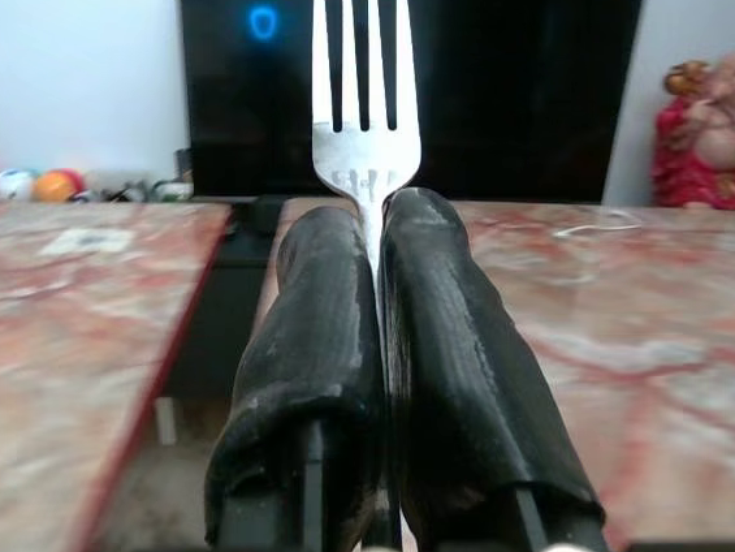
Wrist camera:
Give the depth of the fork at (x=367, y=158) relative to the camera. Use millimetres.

111 mm

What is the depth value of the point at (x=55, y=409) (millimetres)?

356 mm

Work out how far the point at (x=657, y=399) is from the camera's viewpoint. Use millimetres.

390 mm

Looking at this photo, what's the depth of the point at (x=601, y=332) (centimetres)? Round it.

48 cm

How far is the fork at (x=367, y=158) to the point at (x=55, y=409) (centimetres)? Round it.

35 cm

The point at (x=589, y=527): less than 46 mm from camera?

Nope

